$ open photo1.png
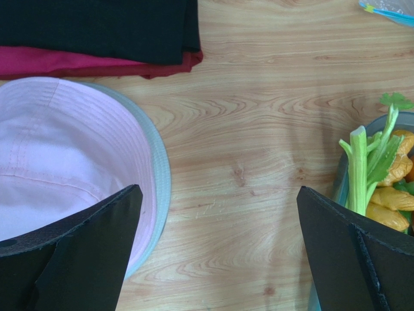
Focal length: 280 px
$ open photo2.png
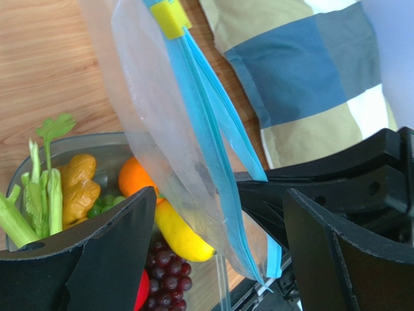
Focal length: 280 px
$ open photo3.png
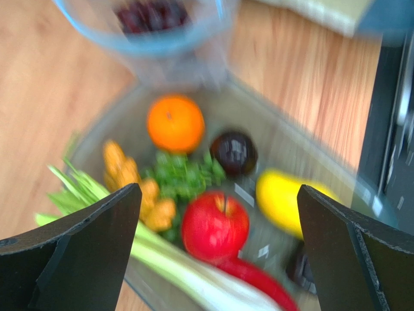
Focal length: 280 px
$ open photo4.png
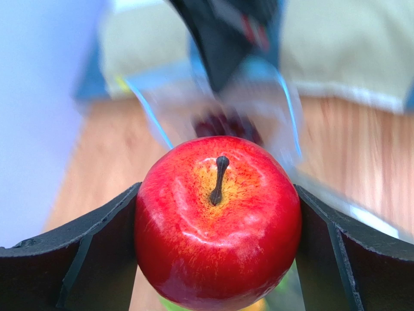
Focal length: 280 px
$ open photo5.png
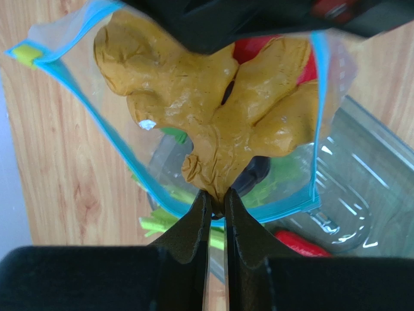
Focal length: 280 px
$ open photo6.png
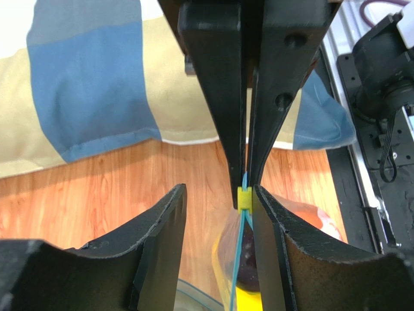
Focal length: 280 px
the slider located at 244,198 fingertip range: 26 millimetres
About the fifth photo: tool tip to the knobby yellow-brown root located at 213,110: 47 millimetres
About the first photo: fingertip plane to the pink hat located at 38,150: 65 millimetres
